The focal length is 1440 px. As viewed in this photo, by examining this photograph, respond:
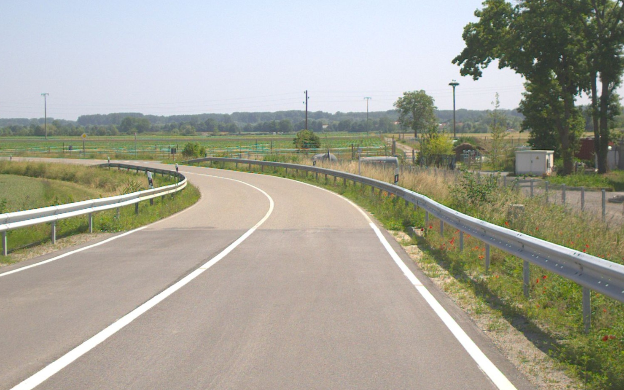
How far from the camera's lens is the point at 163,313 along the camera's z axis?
14931 mm

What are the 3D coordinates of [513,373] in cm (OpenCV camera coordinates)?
(154, 136, 1112)

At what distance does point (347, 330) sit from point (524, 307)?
3.69m

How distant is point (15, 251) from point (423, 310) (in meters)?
11.9

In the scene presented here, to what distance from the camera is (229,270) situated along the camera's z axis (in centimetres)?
2121

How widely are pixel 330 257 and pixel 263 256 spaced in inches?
45.1

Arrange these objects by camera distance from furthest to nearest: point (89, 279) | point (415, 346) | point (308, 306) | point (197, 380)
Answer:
point (89, 279) > point (308, 306) > point (415, 346) > point (197, 380)

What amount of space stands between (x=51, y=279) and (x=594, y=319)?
9.17 meters

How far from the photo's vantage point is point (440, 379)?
35.1 feet

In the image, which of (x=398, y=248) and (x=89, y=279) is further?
(x=398, y=248)

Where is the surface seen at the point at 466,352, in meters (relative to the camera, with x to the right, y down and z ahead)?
(1.32, 1.34, 12.41)

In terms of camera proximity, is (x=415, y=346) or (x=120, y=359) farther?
(x=415, y=346)

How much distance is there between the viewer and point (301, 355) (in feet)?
39.2

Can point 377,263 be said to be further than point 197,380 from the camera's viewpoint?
Yes

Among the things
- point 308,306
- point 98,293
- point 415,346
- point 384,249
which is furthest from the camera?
point 384,249

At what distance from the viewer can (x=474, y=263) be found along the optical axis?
22176 mm

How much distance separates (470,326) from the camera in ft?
47.2

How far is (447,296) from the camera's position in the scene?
695 inches

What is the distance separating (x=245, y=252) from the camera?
2554 centimetres

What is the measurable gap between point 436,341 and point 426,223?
71.5 feet

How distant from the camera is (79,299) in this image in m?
16.8

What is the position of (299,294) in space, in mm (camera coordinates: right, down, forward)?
(-149, 1207, 17600)

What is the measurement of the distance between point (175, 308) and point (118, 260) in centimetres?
876
